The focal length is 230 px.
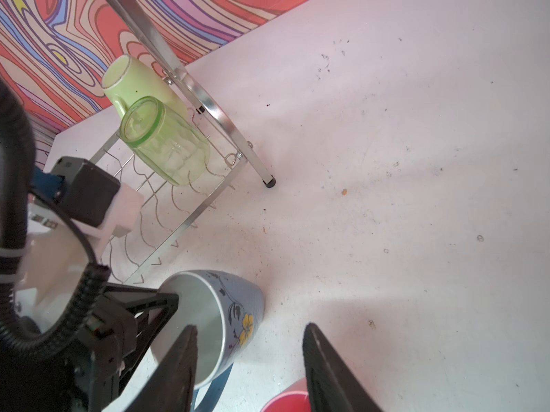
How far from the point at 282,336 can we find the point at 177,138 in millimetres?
247

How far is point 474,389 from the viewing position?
206mm

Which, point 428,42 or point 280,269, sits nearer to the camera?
point 280,269

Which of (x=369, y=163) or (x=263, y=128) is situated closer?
(x=369, y=163)

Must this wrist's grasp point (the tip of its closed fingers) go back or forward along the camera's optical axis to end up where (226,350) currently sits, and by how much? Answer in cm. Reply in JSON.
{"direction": "forward", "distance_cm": 7.1}

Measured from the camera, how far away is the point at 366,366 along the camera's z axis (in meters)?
0.23

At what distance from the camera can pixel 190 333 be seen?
84 millimetres

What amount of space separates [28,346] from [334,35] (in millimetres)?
485

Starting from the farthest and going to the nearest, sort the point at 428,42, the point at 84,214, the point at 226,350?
the point at 428,42 → the point at 226,350 → the point at 84,214

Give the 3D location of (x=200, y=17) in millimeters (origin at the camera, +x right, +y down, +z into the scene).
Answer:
(-161, -379, 475)

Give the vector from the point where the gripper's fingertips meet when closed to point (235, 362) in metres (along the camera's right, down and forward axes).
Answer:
(-0.034, 0.121, 0.171)

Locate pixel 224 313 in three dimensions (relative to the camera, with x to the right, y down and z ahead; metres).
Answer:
(-0.038, 0.075, 0.168)

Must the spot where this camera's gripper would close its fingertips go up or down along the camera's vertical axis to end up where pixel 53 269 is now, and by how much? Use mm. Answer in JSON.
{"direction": "up", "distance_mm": 17}

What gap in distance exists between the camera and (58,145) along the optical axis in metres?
0.62

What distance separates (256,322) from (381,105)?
0.961 feet

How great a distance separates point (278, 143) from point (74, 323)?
310 mm

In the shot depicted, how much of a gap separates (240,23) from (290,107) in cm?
27.8

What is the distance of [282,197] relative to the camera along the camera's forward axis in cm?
31.8

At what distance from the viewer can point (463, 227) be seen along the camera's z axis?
0.809 ft

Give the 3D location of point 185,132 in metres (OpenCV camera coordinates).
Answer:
(-0.113, -0.086, 0.274)

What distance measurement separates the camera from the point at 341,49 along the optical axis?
0.38m

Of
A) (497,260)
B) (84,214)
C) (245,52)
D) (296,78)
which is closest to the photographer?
(84,214)

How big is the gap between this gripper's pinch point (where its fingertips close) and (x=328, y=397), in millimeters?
37

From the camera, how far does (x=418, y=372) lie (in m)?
0.22

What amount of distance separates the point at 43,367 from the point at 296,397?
145mm

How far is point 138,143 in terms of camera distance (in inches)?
9.58

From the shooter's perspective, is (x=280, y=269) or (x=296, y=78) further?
(x=296, y=78)
